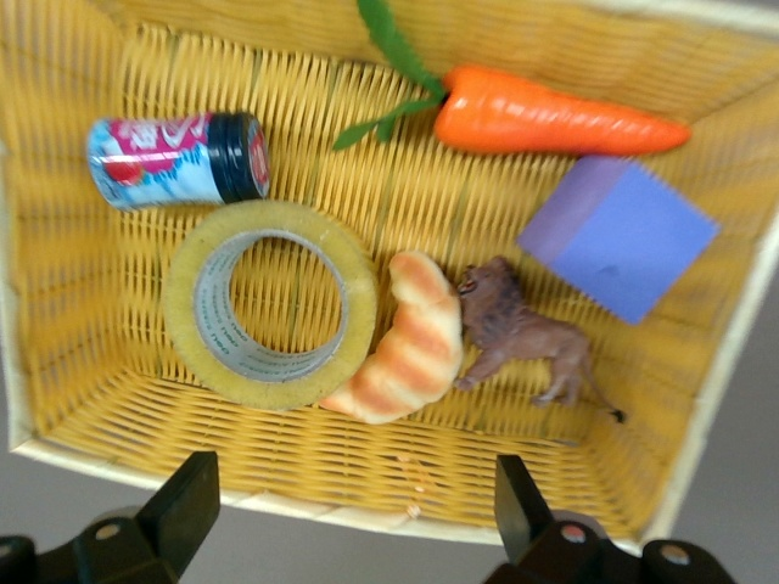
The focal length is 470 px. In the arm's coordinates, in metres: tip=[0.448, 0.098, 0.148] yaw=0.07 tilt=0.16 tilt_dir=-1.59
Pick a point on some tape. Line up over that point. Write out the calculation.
Tape: pixel (256, 376)
Where the gripper would land: (376, 324)
Gap right in the picture ~ -0.064 m
Gap up in the picture ~ -0.011 m
Picture right, in the arm's axes = (cos(yaw), sin(yaw)) = (cos(0.07), sin(0.07)) = (0.998, 0.070)
Picture up, in the arm's axes = (-sin(yaw), cos(yaw)) = (-0.070, 0.998)
Move = gap right * picture right + gap up * picture up = -0.064 * (0.998, 0.070) + (-0.011) * (-0.070, 0.998) = (-0.063, -0.015) m
New position = tip + move = (0.448, 0.098) + (-0.063, -0.015) = (0.385, 0.083) m
Length of the move = sqrt((-0.063)**2 + (-0.015)**2) = 0.065 m
Already lined up (within 0.02 m)? 0.065 >= 0.02, so no
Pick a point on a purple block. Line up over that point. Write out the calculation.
Purple block: pixel (615, 231)
Where the gripper would land: (376, 324)
Gap right in the picture ~ 0.118 m
Gap up in the picture ~ 0.069 m
Picture right, in the arm's axes = (cos(yaw), sin(yaw)) = (cos(0.07), sin(0.07)) = (0.998, 0.070)
Picture up, in the arm's axes = (-sin(yaw), cos(yaw)) = (-0.070, 0.998)
Move = gap right * picture right + gap up * picture up = 0.118 * (0.998, 0.070) + 0.069 * (-0.070, 0.998) = (0.113, 0.077) m
New position = tip + move = (0.448, 0.098) + (0.113, 0.077) = (0.561, 0.175) m
Length of the move = sqrt(0.113**2 + 0.077**2) = 0.137 m
Already lined up (within 0.02 m)? 0.137 >= 0.02, so no
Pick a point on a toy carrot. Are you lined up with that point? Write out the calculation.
Toy carrot: pixel (496, 112)
Where the gripper would land: (376, 324)
Gap right in the picture ~ 0.063 m
Gap up in the picture ~ 0.126 m
Picture right, in the arm's axes = (cos(yaw), sin(yaw)) = (cos(0.07), sin(0.07)) = (0.998, 0.070)
Picture up, in the arm's axes = (-sin(yaw), cos(yaw)) = (-0.070, 0.998)
Move = gap right * picture right + gap up * picture up = 0.063 * (0.998, 0.070) + 0.126 * (-0.070, 0.998) = (0.054, 0.130) m
New position = tip + move = (0.448, 0.098) + (0.054, 0.130) = (0.502, 0.228) m
Length of the move = sqrt(0.054**2 + 0.130**2) = 0.141 m
Lined up (within 0.02 m)? 0.141 >= 0.02, so no
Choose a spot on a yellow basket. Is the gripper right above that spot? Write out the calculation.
Yellow basket: pixel (106, 404)
Where the gripper would land: (376, 324)
Gap right in the picture ~ -0.175 m
Gap up in the picture ~ -0.047 m
Picture right, in the arm's axes = (cos(yaw), sin(yaw)) = (cos(0.07), sin(0.07)) = (0.998, 0.070)
Picture up, in the arm's axes = (-sin(yaw), cos(yaw)) = (-0.070, 0.998)
Move = gap right * picture right + gap up * picture up = -0.175 * (0.998, 0.070) + (-0.047) * (-0.070, 0.998) = (-0.171, -0.059) m
New position = tip + move = (0.448, 0.098) + (-0.171, -0.059) = (0.277, 0.039) m
Length of the move = sqrt((-0.171)**2 + (-0.059)**2) = 0.181 m
Lined up (within 0.02 m)? 0.181 >= 0.02, so no
